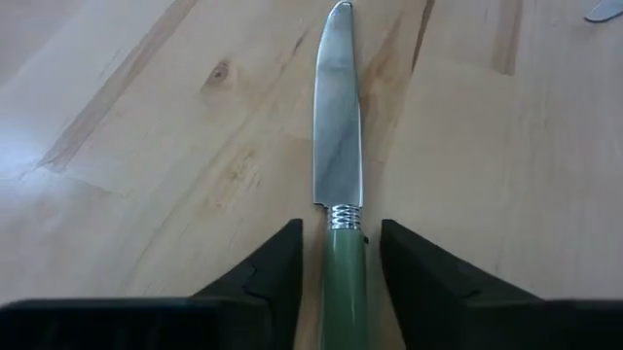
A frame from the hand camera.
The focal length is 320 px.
- What's the planar correction from the current tool axis to the green-handled knife at pixel (338, 181) in centimeters?
- Left by 0.1 centimetres, then up by 1.5 centimetres
- Please estimate the fingertips' distance from the green handle at pixel (345, 304).
A. 1.2 centimetres
B. 2.5 centimetres
- B
- From this vantage point, how far off is the green-handled knife at pixel (338, 181)?
A. 11.4 centimetres
B. 5.6 centimetres
- A
